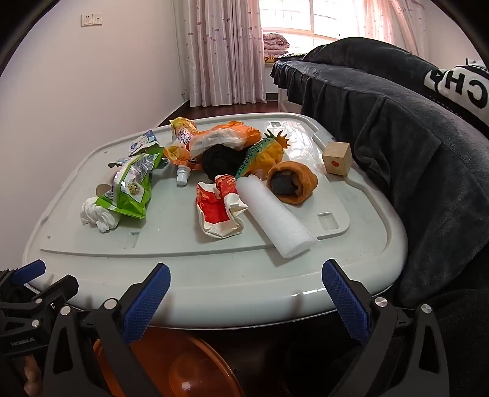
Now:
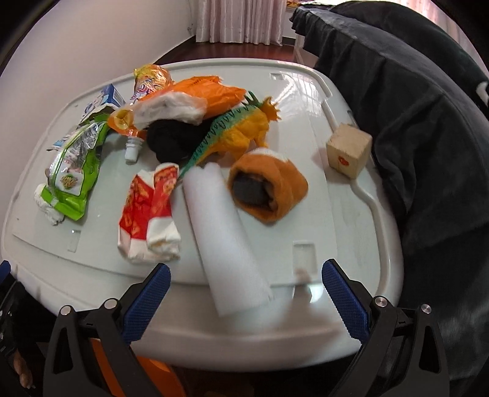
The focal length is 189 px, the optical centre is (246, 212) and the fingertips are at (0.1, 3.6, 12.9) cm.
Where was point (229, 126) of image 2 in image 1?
[261, 150]
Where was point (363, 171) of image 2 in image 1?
[351, 169]
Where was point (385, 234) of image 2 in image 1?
[379, 202]
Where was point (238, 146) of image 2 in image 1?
[267, 163]
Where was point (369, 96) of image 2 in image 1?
[344, 124]
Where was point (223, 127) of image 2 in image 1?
[257, 151]
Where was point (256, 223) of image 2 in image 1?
[290, 206]
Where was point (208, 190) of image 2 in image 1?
[256, 188]
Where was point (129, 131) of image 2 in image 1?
[179, 161]
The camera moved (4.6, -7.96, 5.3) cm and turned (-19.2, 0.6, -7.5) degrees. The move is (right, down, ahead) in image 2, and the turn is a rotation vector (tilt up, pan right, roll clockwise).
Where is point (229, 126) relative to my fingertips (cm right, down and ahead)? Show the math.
Match in image 1: (261, 150)
Lens distortion: small
Corrected for the turn = (261, 150) rotated by (19.2, -0.6, 7.5) degrees = (276, 71)
Disparity in y = 71 - 126 = -55 px
Pixels from centre = 71 - 212 = -141 px
Depth = (focal length * move down - pixels from centre * move ahead) / disparity = (189 * (-7.96) - (-141) * 5.3) / (-55) = (-1504.44 - (-747.3)) / (-55) = -757.14 / (-55) = 13.8 cm
Right of the camera ~ -1.3 cm
Down from the camera ~ -6.7 cm
Offset = (right, down, depth) - fingertips = (-1.3, -6.7, 13.8) - (0.1, 3.6, 12.9) = (-1.4, -10.3, 0.9) cm
Is that point where the fingertips would close? no
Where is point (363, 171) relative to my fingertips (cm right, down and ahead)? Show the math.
Match in image 1: (351, 169)
Lens distortion: significant, but it mostly cancels in the depth
Corrected for the turn = (351, 169) rotated by (19.2, -0.6, 7.5) degrees = (372, 112)
Disparity in y = 112 - 171 = -59 px
Pixels from centre = 112 - 212 = -100 px
Depth = (focal length * move down - pixels from centre * move ahead) / disparity = (189 * (-7.96) - (-100) * 5.3) / (-59) = (-1504.44 - (-530)) / (-59) = -974.44 / (-59) = 16.5 cm
Right of the camera ~ 12.2 cm
Down from the camera ~ -4.2 cm
Offset = (right, down, depth) - fingertips = (12.2, -4.2, 16.5) - (0.1, 3.6, 12.9) = (12.1, -7.8, 3.6) cm
Is that point where the fingertips would close? no
